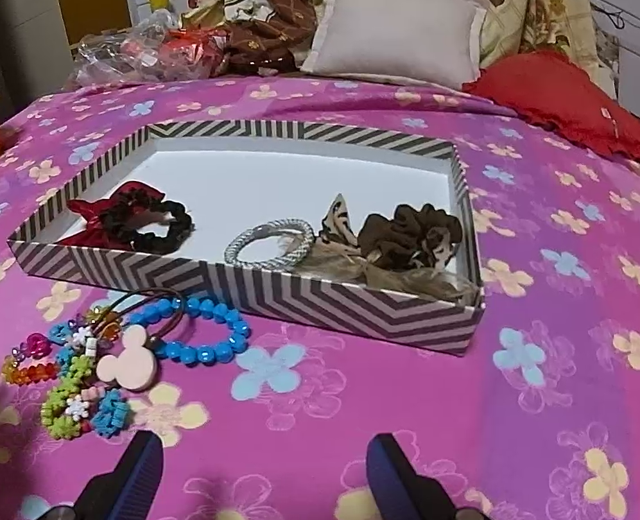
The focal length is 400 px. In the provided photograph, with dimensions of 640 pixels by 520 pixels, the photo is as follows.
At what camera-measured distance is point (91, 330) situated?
0.627 feet

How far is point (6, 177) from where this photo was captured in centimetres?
40.4

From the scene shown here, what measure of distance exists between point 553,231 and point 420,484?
306mm

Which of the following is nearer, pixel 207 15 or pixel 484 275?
pixel 484 275

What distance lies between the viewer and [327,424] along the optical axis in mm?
169

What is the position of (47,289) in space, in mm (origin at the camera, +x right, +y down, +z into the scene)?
(-200, 14, 241)

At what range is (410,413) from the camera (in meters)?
0.17

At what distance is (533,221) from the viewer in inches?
12.58

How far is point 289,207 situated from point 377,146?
4.72 inches

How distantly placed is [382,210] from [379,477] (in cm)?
23.7

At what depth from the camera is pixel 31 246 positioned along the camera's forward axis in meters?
0.23

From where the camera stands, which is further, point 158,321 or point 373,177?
point 373,177

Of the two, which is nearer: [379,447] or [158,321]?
[379,447]

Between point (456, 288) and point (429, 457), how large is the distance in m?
0.08

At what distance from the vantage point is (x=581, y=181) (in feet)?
1.35

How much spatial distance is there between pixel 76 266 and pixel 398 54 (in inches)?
32.27

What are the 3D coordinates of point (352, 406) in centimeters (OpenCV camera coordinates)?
(1.6, 6.9, 17.7)

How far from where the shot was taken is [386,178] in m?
0.35

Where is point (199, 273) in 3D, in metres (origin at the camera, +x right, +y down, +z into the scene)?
(-0.064, 0.007, 0.205)

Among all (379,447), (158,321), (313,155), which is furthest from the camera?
(313,155)

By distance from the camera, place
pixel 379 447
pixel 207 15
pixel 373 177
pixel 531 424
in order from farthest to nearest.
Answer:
1. pixel 207 15
2. pixel 373 177
3. pixel 531 424
4. pixel 379 447

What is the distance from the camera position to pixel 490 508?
135 mm

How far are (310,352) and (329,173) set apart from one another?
20.3 centimetres
